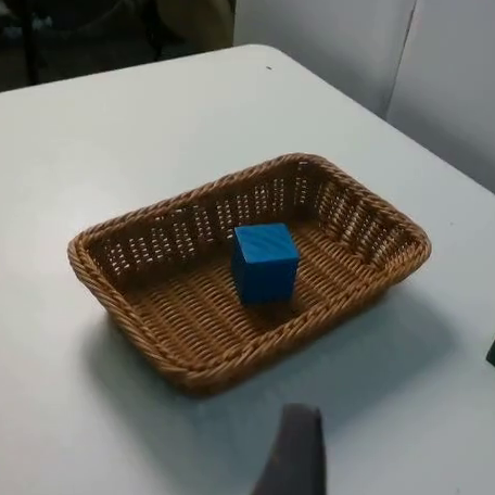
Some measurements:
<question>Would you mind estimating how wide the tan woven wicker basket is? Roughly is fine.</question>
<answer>7 inches</answer>
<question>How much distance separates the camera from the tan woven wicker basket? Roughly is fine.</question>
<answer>I'd estimate 25 inches.</answer>
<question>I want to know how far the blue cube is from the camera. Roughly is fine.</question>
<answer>About 23 inches.</answer>
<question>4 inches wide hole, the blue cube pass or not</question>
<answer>Yes</answer>
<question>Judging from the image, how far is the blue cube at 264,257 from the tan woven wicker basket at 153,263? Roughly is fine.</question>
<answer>It comes to 5 inches.</answer>
